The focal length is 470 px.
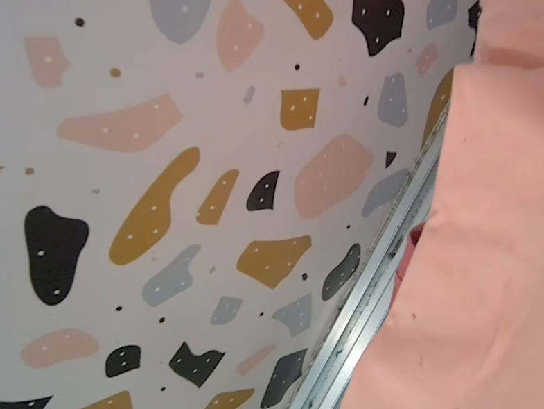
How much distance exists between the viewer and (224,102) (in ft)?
0.759

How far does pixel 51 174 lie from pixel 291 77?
0.388 feet

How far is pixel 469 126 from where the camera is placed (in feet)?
0.682

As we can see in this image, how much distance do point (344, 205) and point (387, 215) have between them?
48 mm

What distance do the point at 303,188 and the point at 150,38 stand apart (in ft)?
0.407

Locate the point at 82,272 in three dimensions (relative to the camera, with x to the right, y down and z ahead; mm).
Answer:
(-88, 30, 236)

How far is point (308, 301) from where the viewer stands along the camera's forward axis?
0.346 meters

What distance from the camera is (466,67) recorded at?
212mm

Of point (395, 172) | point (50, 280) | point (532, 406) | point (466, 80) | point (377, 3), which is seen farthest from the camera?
point (395, 172)

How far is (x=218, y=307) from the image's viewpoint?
0.299 m

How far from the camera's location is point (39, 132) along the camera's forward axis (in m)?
0.196

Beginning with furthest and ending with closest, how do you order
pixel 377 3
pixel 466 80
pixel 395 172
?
pixel 395 172
pixel 377 3
pixel 466 80

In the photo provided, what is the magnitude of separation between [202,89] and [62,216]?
0.080 m

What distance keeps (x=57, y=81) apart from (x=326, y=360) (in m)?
0.261

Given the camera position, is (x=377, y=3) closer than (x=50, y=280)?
No

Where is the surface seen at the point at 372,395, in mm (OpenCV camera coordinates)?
(51, 89, 228)

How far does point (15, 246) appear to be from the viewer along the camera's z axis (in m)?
0.213

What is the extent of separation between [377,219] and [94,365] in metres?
0.202

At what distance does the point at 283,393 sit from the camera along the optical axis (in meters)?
0.393

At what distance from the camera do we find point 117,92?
20.3 centimetres

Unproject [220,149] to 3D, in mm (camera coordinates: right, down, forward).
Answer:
(-24, -26, 243)

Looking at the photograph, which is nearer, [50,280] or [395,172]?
[50,280]

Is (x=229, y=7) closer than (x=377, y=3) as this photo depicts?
Yes
